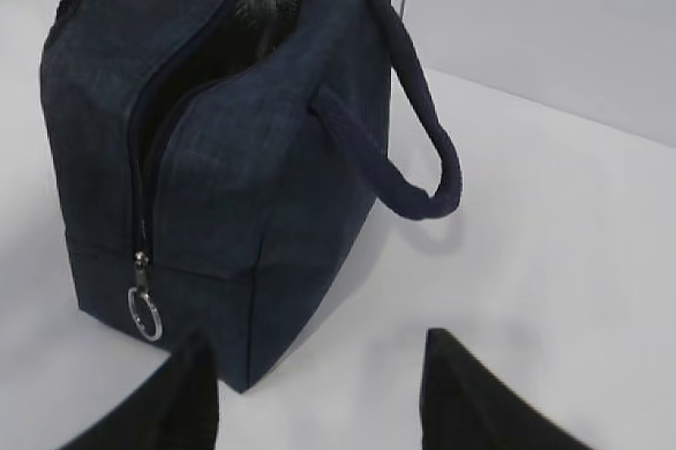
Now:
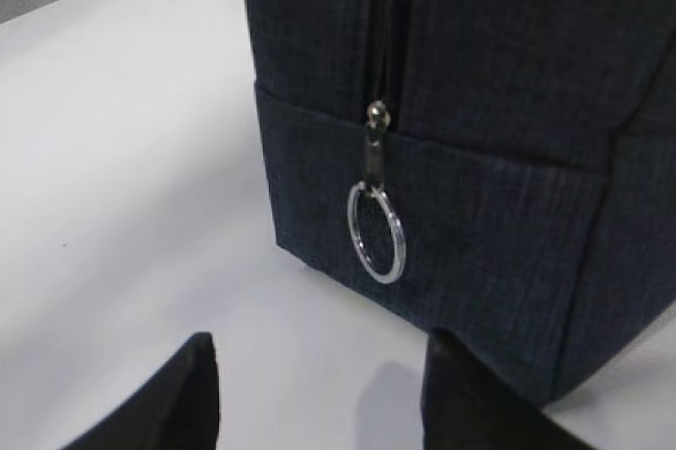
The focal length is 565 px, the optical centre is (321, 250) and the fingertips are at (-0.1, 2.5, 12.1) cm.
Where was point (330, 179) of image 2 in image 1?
[114, 283]
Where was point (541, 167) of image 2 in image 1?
[225, 283]
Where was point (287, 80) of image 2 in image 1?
[86, 234]
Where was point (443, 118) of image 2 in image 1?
[179, 261]
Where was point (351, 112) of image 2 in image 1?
[125, 254]
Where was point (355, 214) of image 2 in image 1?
[133, 303]
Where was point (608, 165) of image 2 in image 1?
[253, 281]
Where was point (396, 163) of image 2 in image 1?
[153, 278]
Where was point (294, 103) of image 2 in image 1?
[91, 246]
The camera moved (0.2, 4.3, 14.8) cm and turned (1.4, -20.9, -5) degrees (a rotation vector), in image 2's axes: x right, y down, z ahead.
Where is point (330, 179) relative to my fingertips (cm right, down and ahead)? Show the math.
Match in image 1: (114, 283)
Lens distortion: small
Without the rotation = (114, 283) rotated by (-1.4, 20.9, 5) degrees = (326, 286)
Parallax in y = 286 - 179 = 107 px
Pixels from centre = 286 - 250 = 36 px
Depth = (focal length * move down - pixels from centre * move ahead) / parallax = (565 * 4.3 - 36 * 14.8) / 107 = (2429.5 - 532.8) / 107 = 1896.7 / 107 = 17.7 cm
Right of the camera = (x - centre x) * depth / focal length = (330 - 321) * 17.7 / 565 = 0.3 cm
Down from the camera = (y - centre y) * depth / focal length = (179 - 250) * 17.7 / 565 = -2.2 cm
Offset = (right, down, depth) - fingertips = (0.3, -2.2, 17.7) - (-0.1, 2.5, 12.1) = (0.4, -4.7, 5.6) cm
Between the fingers? no
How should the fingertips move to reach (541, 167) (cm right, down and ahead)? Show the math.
Match in image 1: (225, 283)
Lens distortion: small
Without the rotation = (225, 283) rotated by (-1.4, 20.9, 5) degrees = (430, 298)
Parallax in y = 298 - 167 = 131 px
Pixels from centre = 298 - 250 = 48 px
Depth = (focal length * move down - pixels from centre * move ahead) / parallax = (565 * 4.3 - 48 * 14.8) / 131 = (2429.5 - 710.4) / 131 = 1719.1 / 131 = 13.1 cm
Right of the camera = (x - centre x) * depth / focal length = (541 - 321) * 13.1 / 565 = 5.1 cm
Down from the camera = (y - centre y) * depth / focal length = (167 - 250) * 13.1 / 565 = -1.9 cm
Offset = (right, down, depth) - fingertips = (5.1, -1.9, 13.1) - (-0.1, 2.5, 12.1) = (5.2, -4.4, 1.0) cm
Between the fingers? no
